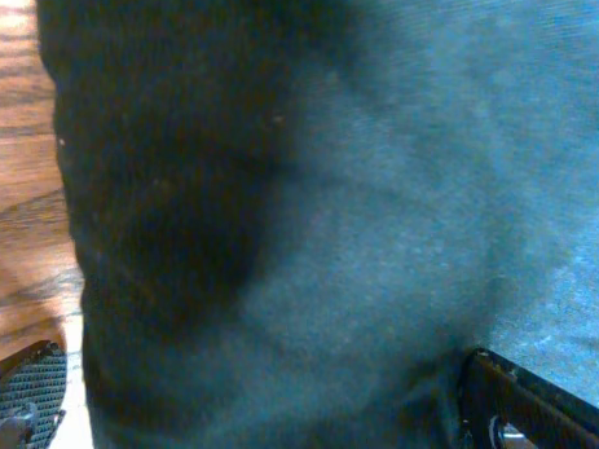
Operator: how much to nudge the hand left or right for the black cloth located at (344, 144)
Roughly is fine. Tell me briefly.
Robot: 18 millimetres right, approximately.
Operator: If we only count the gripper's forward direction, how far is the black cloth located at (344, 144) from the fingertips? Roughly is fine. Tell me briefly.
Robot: Looks like 19 millimetres.
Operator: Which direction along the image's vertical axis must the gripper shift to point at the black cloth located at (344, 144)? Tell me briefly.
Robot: Up, in its own frame.
